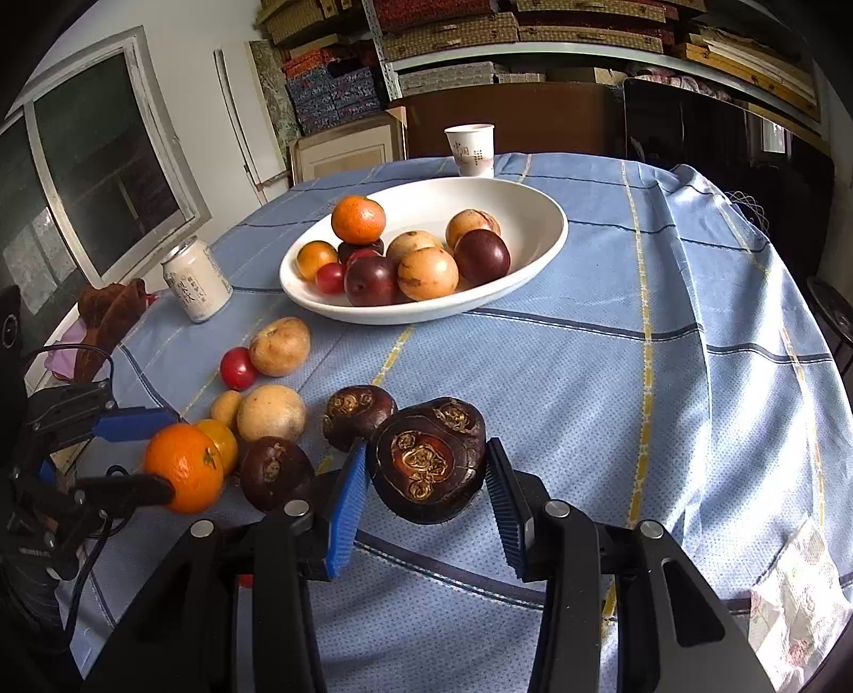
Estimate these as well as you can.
[request] If the lens is focused on the paper cup, should I tell the photographer to turn the focus farther or nearer to sharpen the dark brown fruit near [427, 451]?
[reply] Nearer.
[request] Reading this image like a line of English text, which would you reach first, the paper cup or the red tomato near [238, 373]?
[reply] The red tomato.
[request] Suppose two grippers wait at opposite side edges of the image. Which one, right or left, has the longer reach to the red tomato near [238, 373]?
[reply] Right.
[request] For the paper cup and the red tomato near [238, 373] to be equally far from the camera by moving only the red tomato near [238, 373], should the red tomato near [238, 373] go toward the camera or away from the camera?
[reply] Away from the camera.
